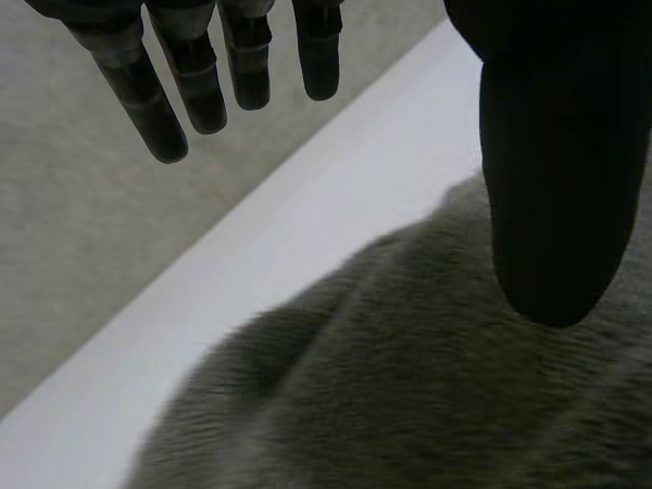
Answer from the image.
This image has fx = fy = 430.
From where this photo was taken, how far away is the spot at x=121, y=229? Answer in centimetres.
Approximately 63.2 cm.
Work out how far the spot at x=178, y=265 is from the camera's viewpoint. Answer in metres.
It's roughly 0.651 m from the lens.
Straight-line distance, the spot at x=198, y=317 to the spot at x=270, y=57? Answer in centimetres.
Estimated: 47.2 cm.
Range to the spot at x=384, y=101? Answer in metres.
Estimated at 0.680 m.
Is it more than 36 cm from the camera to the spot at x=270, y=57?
Yes
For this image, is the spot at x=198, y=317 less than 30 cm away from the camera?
No
